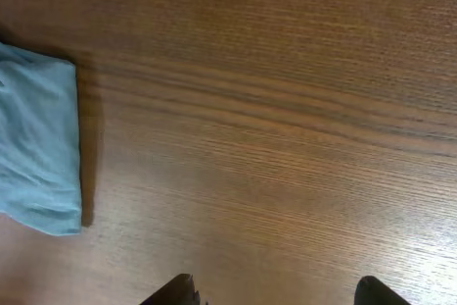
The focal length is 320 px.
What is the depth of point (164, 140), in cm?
24.5
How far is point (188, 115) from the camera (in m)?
0.233
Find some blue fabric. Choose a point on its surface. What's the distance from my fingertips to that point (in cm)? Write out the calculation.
Where the fingertips would meet: pixel (274, 291), depth ~ 9.5 cm
Blue fabric: pixel (22, 154), depth ~ 24.5 cm
Ahead = object depth - fingertip depth = 24.5 - 9.5 = 15.0 cm
Right of the fingertips ~ -19.7 cm
Down from the fingertips ~ -5.0 cm
Straight-line distance = sqrt(ahead**2 + right**2 + down**2) = sqrt(15.0**2 + (-19.7)**2 + (-5.0)**2) = 25.3 cm
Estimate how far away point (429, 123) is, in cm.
20.0
